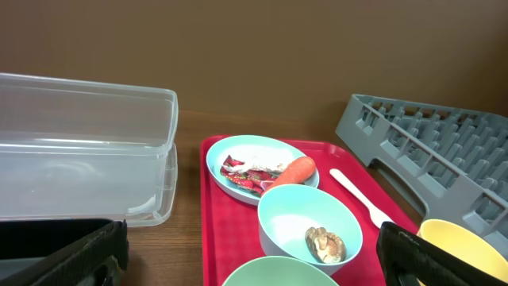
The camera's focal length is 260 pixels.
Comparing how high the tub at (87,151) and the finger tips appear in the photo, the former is higher.
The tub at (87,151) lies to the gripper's left.
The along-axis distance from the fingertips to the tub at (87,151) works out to 275 mm.
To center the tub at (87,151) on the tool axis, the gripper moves 255 mm left and 110 mm down.
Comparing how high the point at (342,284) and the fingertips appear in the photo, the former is lower.
